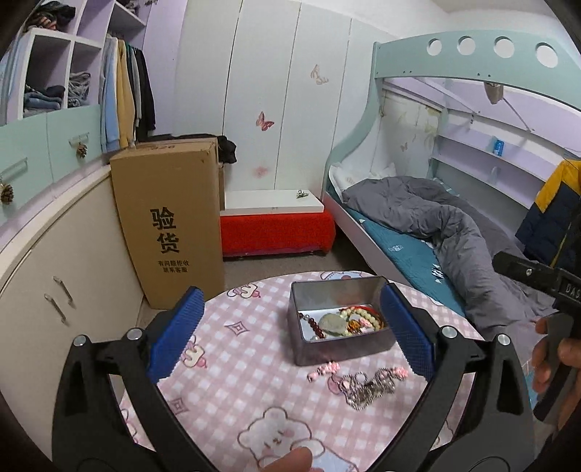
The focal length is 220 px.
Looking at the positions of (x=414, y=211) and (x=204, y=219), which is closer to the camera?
(x=204, y=219)

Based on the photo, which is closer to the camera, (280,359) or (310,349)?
(310,349)

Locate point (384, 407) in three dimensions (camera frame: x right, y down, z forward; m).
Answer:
(0.111, 0.223, 0.187)

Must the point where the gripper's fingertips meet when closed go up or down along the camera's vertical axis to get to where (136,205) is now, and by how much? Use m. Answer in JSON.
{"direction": "up", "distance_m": 0.112}

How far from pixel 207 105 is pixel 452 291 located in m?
1.69

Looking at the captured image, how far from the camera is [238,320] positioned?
0.30 meters

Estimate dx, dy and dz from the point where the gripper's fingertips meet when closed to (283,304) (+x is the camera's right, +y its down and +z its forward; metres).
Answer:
(-0.014, 0.089, 0.206)

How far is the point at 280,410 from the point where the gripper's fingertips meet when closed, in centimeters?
18.3

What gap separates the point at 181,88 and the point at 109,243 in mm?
1037

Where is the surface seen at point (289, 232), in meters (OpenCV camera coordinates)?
(-0.019, 0.052, 1.434)

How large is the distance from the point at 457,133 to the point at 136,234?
2.46m

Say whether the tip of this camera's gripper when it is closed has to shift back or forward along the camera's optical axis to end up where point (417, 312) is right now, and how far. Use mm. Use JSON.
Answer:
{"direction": "back", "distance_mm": 50}

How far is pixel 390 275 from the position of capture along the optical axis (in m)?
0.99

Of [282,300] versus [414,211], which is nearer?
[282,300]

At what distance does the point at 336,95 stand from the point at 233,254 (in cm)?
132.4

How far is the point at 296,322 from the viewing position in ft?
0.80

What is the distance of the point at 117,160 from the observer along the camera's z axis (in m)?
0.63

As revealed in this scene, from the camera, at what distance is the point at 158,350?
0.197ft

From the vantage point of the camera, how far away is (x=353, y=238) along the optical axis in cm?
133.1

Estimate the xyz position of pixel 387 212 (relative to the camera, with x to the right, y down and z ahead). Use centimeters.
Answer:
(55.5, -7.1, 123.8)

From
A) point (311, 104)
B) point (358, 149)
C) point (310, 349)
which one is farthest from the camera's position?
point (358, 149)

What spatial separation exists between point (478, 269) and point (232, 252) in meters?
1.33

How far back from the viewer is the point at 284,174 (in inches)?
63.72

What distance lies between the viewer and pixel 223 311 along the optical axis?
307 mm

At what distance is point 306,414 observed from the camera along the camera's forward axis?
0.18 m

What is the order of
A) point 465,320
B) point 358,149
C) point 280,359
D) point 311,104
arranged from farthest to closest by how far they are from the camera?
1. point 358,149
2. point 311,104
3. point 465,320
4. point 280,359

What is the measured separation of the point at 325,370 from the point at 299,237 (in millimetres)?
1242
